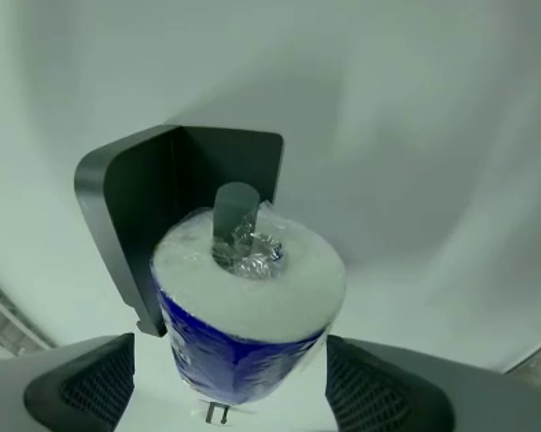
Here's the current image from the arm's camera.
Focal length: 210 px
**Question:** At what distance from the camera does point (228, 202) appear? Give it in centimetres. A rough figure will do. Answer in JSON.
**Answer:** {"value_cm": 9}

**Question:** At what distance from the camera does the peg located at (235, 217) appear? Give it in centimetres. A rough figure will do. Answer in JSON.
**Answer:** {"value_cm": 9}

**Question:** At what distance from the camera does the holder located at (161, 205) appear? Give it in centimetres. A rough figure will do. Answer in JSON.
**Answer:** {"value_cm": 13}

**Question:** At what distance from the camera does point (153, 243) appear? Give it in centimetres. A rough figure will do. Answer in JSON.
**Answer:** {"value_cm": 12}

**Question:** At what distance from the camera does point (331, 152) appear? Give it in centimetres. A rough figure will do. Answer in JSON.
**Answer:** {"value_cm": 15}

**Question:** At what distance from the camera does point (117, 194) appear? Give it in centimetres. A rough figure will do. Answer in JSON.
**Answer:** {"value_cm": 8}

